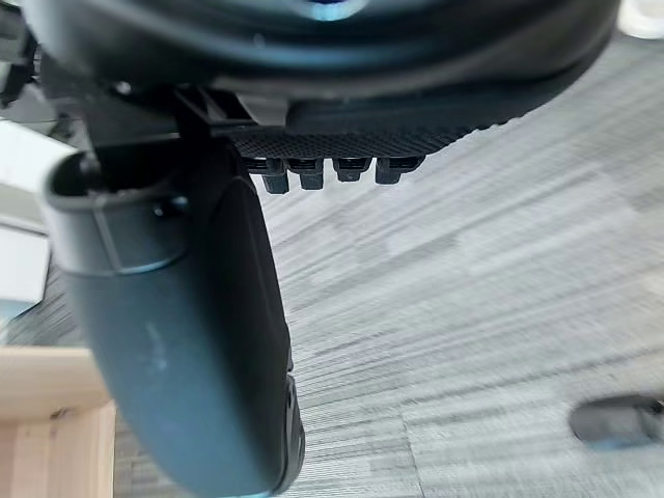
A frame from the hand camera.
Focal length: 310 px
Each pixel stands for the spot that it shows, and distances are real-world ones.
The spot at pixel (347, 226) and the spot at pixel (342, 420) are 44.1 centimeters apart.
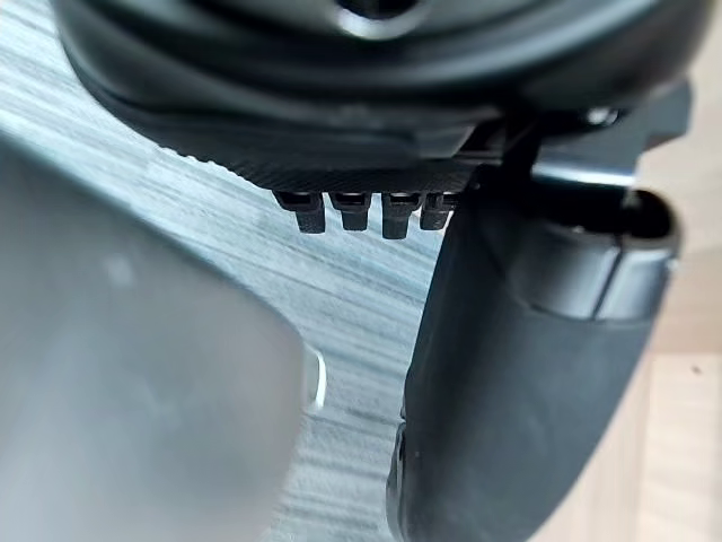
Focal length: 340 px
The spot at pixel (174, 313) and the spot at pixel (124, 199) are 49.3 centimeters apart.
